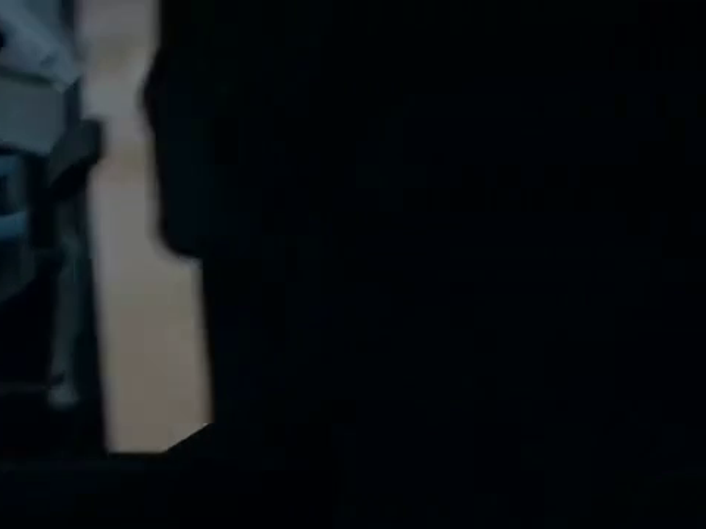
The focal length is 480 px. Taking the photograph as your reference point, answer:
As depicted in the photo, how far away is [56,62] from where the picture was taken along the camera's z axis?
302mm

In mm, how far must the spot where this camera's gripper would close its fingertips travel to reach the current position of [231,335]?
109

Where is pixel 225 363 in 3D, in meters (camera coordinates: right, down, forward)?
(-0.052, 0.040, 0.194)

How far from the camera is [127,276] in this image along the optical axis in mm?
247

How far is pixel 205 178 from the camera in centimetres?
21.5

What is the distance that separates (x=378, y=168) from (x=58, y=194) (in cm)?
21.5

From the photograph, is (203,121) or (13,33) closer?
(203,121)

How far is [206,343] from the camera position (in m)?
0.202

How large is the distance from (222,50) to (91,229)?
0.128 meters

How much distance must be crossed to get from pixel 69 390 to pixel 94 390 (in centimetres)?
1.4

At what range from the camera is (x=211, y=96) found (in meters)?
0.220

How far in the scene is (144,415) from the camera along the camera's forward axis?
225 mm

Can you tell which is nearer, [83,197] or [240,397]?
[240,397]

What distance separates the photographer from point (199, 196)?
215 millimetres

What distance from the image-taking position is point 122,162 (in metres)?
0.261

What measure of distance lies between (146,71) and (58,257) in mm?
114

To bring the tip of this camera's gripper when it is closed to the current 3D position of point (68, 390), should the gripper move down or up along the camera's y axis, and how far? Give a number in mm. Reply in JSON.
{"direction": "down", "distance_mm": 46}

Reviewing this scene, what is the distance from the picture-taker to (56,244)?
10.80 inches

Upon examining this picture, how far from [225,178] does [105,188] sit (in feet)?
0.337

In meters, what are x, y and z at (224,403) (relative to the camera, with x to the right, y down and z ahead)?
(-0.052, 0.055, 0.191)

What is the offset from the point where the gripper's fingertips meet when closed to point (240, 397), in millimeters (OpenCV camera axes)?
(-61, 33, 78)

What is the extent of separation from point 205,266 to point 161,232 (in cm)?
3.6

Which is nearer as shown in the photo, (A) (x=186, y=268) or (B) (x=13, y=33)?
(A) (x=186, y=268)

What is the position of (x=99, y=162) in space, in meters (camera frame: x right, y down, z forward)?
(-0.145, -0.058, 0.277)
